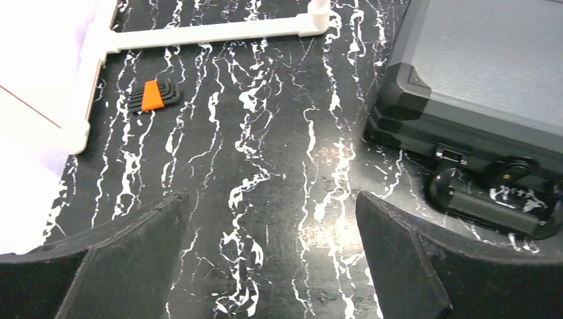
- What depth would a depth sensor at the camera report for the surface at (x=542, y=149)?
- around 27.3 cm
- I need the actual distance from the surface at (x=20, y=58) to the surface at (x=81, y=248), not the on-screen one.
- around 44.3 cm
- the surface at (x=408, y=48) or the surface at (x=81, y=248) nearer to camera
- the surface at (x=81, y=248)
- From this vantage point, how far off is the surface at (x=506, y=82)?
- around 29.0 cm
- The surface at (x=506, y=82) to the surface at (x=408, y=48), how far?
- around 10.3 cm
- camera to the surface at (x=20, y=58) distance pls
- around 37.3 cm
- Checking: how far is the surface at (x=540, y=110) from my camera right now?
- around 27.5 cm
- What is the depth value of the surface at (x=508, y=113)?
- around 27.6 cm
